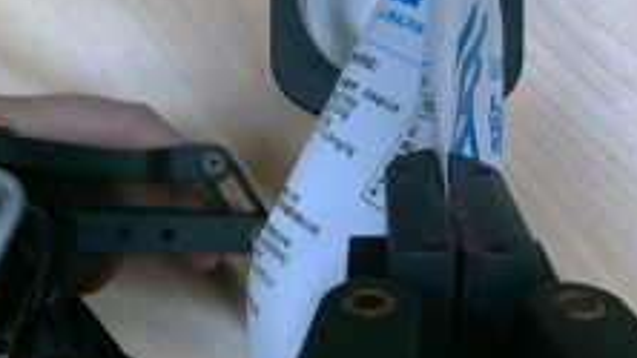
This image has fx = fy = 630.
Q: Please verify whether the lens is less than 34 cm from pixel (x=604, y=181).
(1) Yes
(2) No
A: 1
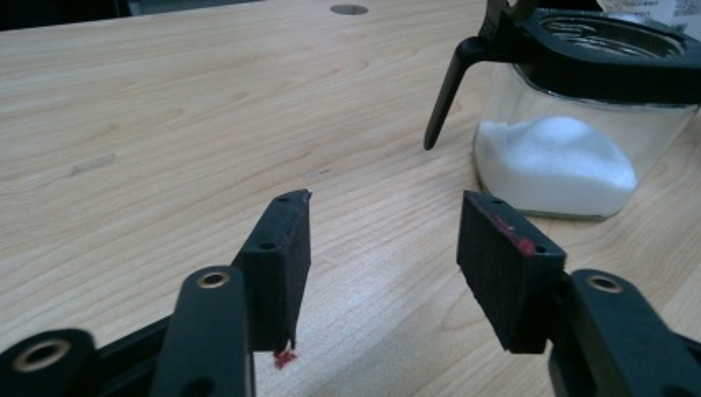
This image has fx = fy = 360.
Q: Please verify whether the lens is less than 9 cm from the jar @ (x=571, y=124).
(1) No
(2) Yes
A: 1
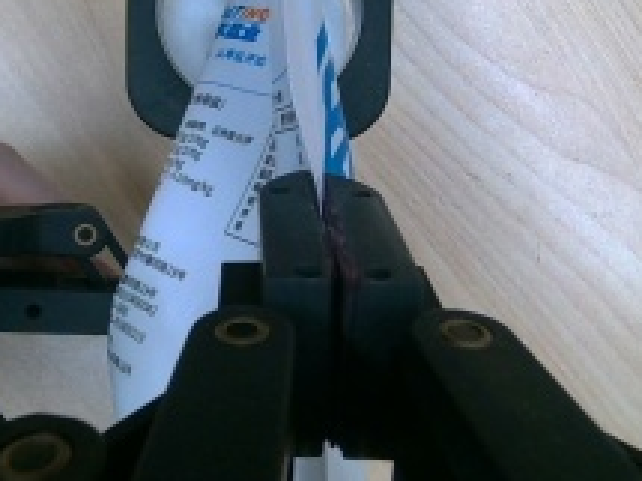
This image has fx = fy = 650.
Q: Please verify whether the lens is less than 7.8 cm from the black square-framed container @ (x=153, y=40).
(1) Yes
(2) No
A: 2
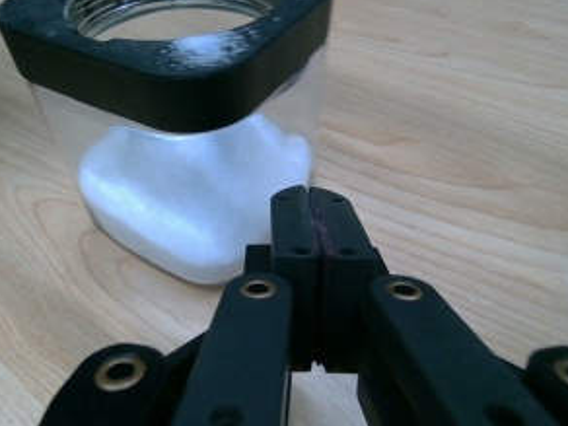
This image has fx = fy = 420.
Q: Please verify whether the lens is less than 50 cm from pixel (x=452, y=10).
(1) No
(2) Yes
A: 2
